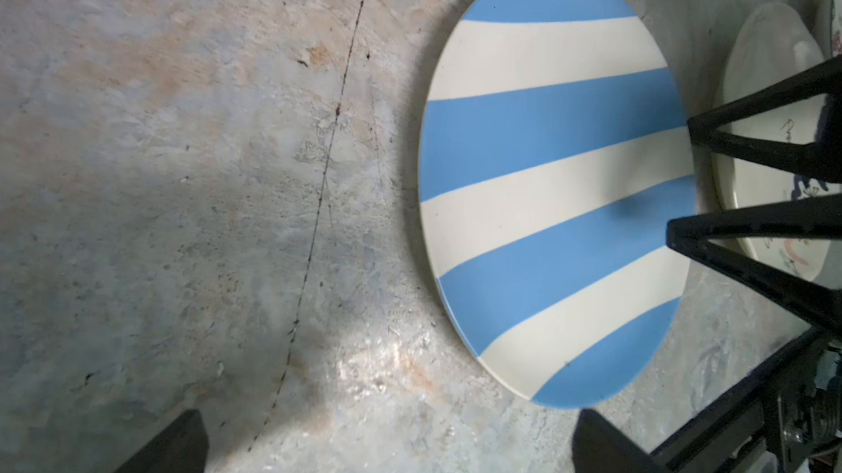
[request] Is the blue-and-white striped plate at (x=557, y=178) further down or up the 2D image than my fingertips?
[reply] Up
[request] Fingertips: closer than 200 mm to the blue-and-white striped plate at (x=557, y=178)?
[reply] Yes
